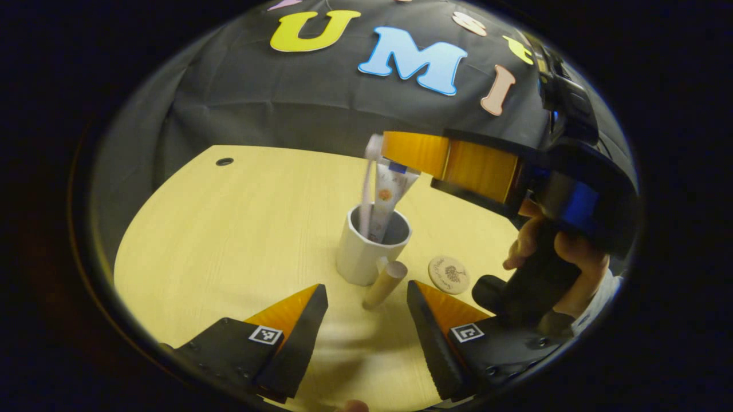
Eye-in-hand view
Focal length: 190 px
### the round coaster located at (449, 274) further than 100 mm from cam
yes

### Compute the depth of the bench located at (229, 229) in camera coordinates.
approximately 245 mm

### the stubby wooden handle located at (385, 284) vs point (424, 112), which is further away
point (424, 112)

### Please identify which of point (464, 327) and the cup located at (372, 246) is nearest the camera.
point (464, 327)

### Find the depth of the toothpaste located at (388, 197).
approximately 187 mm

### Is point (298, 298) nearer to the camera than point (328, 114), or the other way round?
point (298, 298)

